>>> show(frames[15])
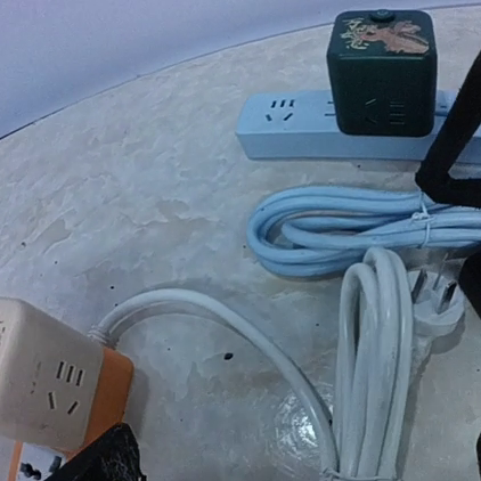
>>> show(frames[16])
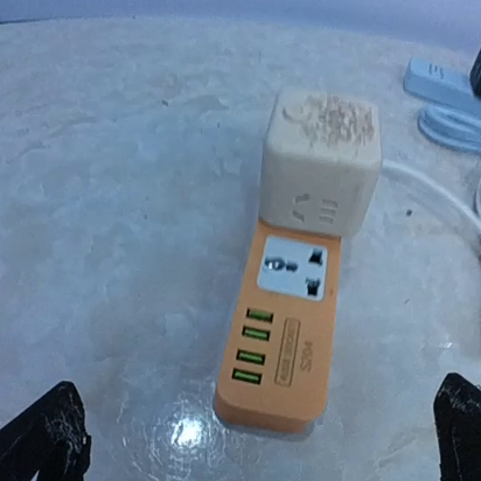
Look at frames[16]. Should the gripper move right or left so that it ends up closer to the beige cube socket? Right
